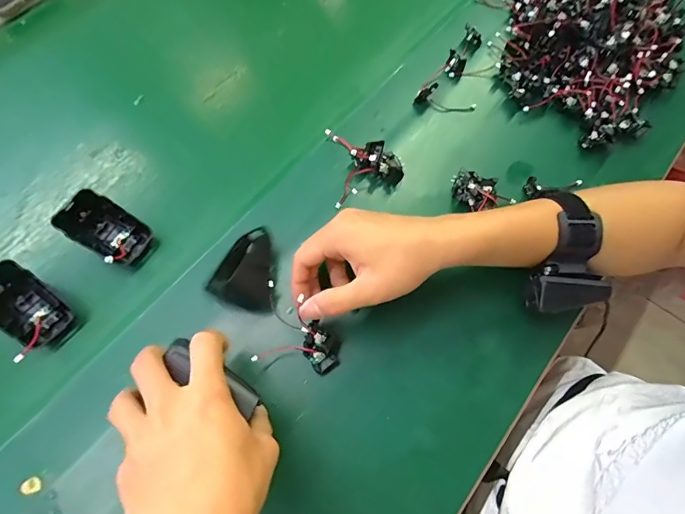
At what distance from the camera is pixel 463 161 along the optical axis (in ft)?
1.374

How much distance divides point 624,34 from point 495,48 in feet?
0.427

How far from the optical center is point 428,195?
16.09 inches

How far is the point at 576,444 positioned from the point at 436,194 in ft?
0.863

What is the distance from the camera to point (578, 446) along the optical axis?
0.354m

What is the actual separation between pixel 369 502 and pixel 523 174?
339mm

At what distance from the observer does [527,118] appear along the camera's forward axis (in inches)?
17.48

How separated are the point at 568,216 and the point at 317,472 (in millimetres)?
284

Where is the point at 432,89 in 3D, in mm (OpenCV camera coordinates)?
(98, -179, 436)

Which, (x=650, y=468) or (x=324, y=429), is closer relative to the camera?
(x=650, y=468)

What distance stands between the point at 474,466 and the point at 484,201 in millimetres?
228

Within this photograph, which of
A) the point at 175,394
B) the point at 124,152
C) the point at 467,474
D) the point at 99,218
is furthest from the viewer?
the point at 124,152

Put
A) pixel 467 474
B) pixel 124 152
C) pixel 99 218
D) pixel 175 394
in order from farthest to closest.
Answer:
1. pixel 124 152
2. pixel 99 218
3. pixel 467 474
4. pixel 175 394

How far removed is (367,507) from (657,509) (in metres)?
0.201

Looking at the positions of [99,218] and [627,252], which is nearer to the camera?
[627,252]

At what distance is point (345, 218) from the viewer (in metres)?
0.313

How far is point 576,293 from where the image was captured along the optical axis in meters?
0.319

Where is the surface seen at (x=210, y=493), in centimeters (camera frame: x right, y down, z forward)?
(-6.5, 11.9, 21.4)

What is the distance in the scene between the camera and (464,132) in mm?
431

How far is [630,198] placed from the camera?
0.314 m

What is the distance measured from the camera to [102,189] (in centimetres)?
42.3

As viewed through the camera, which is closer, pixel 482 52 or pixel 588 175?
pixel 588 175

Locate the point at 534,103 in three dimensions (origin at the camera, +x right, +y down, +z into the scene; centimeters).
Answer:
(21.2, -16.9, 43.9)
